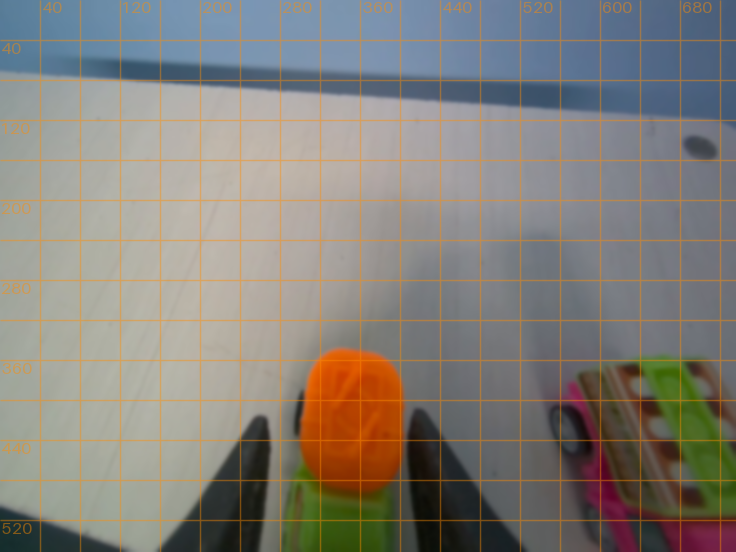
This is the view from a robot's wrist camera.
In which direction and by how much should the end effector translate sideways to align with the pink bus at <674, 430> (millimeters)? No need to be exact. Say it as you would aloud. Right by seventy-nine millimetres.
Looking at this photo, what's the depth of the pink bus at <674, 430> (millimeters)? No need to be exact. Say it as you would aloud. Seventy millimetres.
